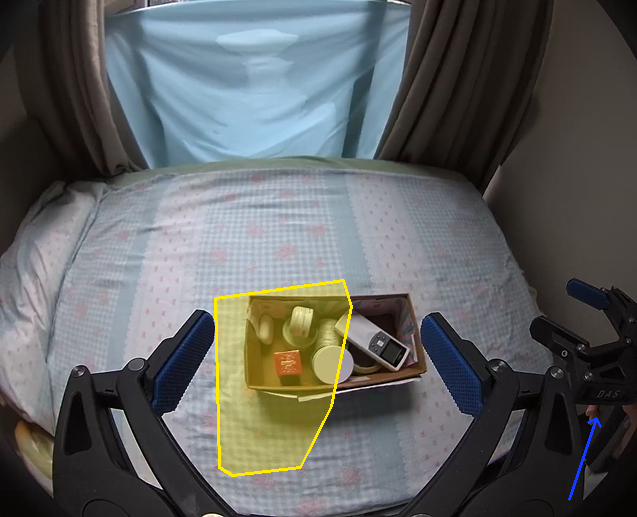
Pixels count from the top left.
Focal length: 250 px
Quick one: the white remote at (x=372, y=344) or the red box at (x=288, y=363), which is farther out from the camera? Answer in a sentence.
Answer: Given the red box at (x=288, y=363) and the white remote at (x=372, y=344), the farther one from the lens is the white remote.
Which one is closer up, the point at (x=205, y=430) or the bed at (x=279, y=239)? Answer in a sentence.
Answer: The point at (x=205, y=430) and the bed at (x=279, y=239) differ in depth, and the closer of them is the point at (x=205, y=430).
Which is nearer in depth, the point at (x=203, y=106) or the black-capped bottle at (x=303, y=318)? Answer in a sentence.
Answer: In this photo, of the point at (x=203, y=106) and the black-capped bottle at (x=303, y=318), the one closer to the camera is the black-capped bottle at (x=303, y=318).
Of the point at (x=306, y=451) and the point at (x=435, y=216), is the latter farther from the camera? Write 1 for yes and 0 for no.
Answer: 1
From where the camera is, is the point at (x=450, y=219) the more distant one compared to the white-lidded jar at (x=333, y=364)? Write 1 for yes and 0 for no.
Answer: 1
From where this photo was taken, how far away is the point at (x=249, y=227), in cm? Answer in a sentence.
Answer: Along the camera's viewing axis, the point at (x=249, y=227) is 68.9 cm out.
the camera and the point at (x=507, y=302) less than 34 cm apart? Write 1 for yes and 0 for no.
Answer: 0
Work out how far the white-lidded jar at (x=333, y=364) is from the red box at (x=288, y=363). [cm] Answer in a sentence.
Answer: The distance from the white-lidded jar at (x=333, y=364) to the red box at (x=288, y=363) is 8.0 cm.
